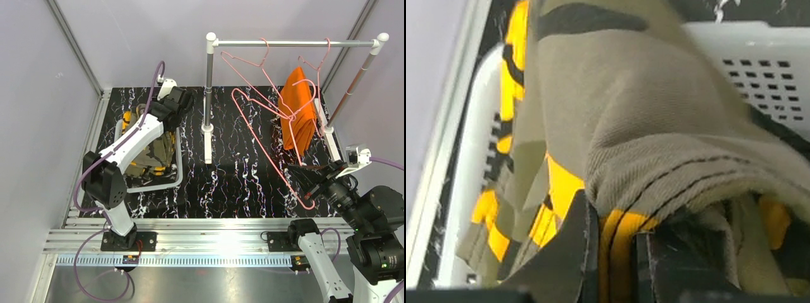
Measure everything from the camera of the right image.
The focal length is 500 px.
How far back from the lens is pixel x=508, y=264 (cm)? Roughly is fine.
31 cm
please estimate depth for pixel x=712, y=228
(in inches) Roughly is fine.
5 in
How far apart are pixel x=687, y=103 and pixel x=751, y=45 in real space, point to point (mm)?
126 mm
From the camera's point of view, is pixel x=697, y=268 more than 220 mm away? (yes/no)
No
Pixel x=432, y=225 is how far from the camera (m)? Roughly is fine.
0.50 m
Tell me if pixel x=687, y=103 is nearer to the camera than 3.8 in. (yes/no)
No
